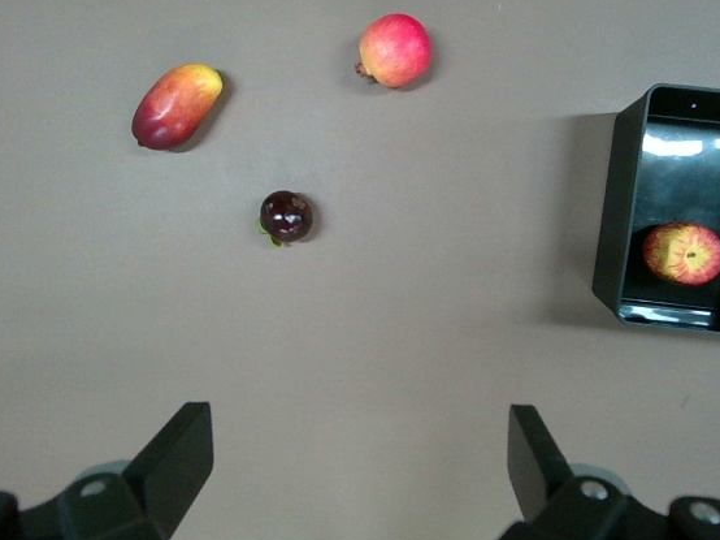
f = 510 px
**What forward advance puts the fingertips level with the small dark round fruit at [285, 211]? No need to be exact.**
41 centimeters

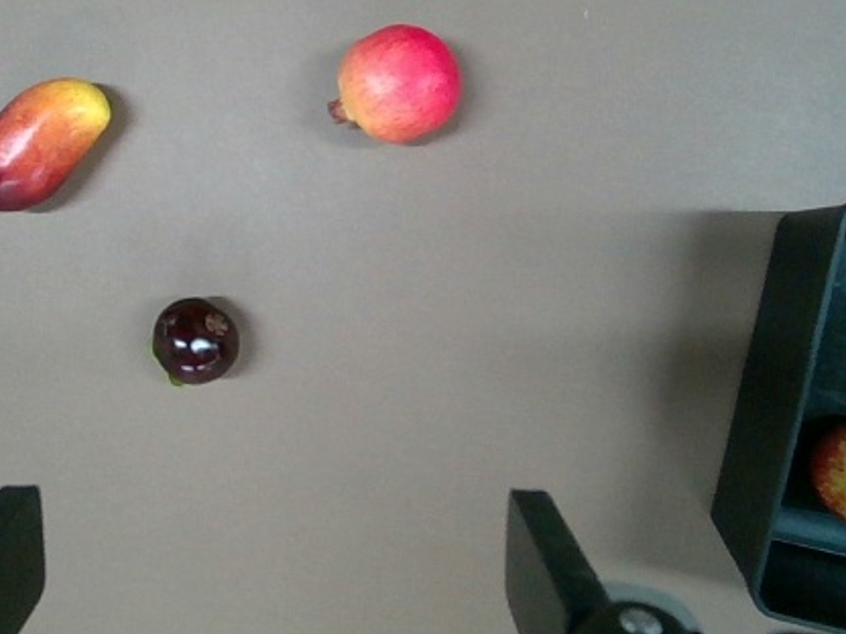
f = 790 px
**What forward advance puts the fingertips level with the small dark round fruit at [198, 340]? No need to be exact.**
37 centimeters

